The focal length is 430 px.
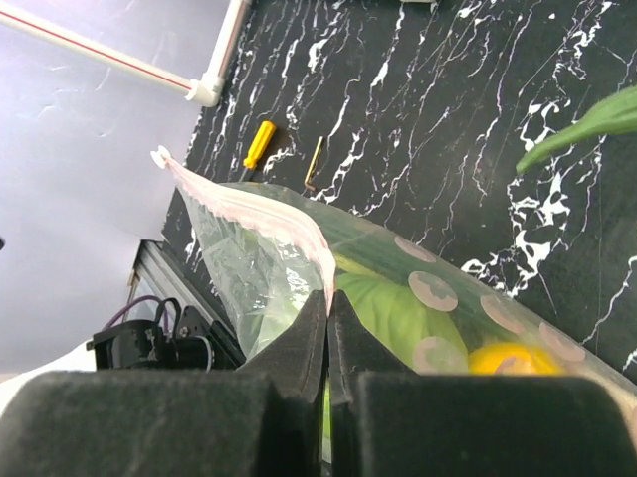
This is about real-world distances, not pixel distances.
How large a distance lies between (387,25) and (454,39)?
0.093 meters

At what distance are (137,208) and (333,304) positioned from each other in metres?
0.751

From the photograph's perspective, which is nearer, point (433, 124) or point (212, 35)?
point (433, 124)

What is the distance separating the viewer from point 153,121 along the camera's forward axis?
0.748 metres

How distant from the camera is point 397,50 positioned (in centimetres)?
44.1

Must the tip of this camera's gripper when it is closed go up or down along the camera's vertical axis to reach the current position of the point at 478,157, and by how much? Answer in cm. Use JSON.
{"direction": "up", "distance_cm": 8.9}

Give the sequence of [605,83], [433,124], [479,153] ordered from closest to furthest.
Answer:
[605,83], [479,153], [433,124]

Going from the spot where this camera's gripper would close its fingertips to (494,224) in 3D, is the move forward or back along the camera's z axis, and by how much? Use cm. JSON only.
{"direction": "forward", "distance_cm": 19.1}

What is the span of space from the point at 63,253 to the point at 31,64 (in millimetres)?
304

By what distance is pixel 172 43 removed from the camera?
2.349 ft

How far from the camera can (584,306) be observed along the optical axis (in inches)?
11.18

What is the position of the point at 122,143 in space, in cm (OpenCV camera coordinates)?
(-32.8, -16.0, 73.5)

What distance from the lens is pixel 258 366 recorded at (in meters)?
0.083

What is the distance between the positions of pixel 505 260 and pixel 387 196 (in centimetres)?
13.5

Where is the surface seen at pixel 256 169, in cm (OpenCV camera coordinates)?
(-8.5, -9.5, 59.6)

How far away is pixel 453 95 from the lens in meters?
0.384

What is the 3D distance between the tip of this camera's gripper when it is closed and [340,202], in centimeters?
32.4

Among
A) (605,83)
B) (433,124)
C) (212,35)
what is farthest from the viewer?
(212,35)

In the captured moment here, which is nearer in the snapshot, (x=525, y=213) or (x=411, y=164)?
(x=525, y=213)

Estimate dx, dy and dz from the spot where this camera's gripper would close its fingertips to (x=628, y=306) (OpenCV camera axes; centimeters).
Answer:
(19.5, 2.3, 11.7)

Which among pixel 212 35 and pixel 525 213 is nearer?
pixel 525 213

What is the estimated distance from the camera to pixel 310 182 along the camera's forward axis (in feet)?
1.675

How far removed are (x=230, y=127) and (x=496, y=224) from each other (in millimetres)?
454

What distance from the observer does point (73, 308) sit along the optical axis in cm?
79.8

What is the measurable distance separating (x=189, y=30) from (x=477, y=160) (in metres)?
0.578

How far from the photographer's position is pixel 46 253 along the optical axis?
2.405ft

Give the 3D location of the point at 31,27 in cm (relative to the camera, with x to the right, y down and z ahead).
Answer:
(-34.1, -25.1, 52.2)
